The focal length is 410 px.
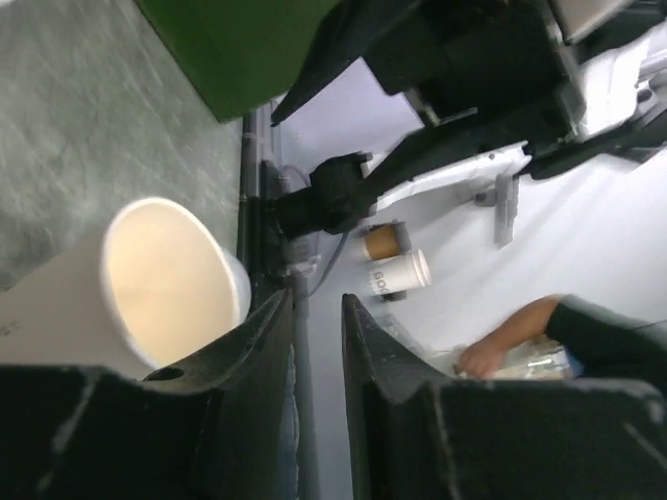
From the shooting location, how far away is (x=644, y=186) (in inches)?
48.34

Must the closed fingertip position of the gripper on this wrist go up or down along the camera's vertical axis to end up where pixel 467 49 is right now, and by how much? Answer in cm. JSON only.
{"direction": "up", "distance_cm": 11.9}

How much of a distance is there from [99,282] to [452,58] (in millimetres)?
196

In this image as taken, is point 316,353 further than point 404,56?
Yes

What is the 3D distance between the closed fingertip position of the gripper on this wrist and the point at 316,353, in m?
0.42

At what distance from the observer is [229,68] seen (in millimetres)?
474

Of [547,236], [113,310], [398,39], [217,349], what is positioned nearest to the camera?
[217,349]

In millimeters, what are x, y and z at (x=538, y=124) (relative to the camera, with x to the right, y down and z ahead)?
(99, -62, 195)

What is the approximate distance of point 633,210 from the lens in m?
1.31

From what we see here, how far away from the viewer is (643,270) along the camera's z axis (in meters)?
1.55

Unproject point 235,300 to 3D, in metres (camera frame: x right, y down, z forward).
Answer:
(-0.055, 0.027, 0.233)

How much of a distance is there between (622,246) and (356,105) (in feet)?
3.99

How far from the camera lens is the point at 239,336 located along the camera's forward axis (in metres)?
0.10

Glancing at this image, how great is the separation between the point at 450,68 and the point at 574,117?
0.07 m

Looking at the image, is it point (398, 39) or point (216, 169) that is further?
point (216, 169)

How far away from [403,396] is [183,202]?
396mm

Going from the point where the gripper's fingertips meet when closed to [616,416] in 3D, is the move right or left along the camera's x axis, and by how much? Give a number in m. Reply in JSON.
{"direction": "right", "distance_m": 0.028}

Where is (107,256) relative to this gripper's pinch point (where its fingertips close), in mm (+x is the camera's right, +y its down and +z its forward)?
(-83, -16, 11)

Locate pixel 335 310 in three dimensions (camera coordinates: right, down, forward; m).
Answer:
(0.005, 0.096, 0.677)

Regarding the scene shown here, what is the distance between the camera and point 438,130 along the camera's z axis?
0.23 metres

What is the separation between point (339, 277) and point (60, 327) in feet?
1.97

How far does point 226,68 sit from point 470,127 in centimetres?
36.5

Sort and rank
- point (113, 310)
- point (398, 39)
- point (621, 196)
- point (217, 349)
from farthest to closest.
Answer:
point (621, 196) → point (398, 39) → point (113, 310) → point (217, 349)

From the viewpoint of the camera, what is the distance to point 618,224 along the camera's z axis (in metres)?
1.35

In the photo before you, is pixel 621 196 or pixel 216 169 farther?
pixel 621 196

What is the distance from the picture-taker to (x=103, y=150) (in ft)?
1.07

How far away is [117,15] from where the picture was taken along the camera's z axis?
1.309ft
